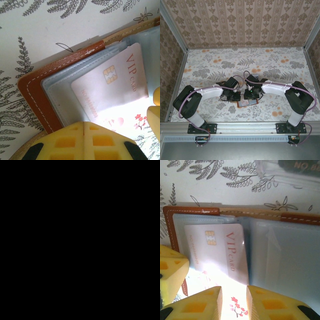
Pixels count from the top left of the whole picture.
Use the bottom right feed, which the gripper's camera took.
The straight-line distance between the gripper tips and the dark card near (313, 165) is 9 centimeters.
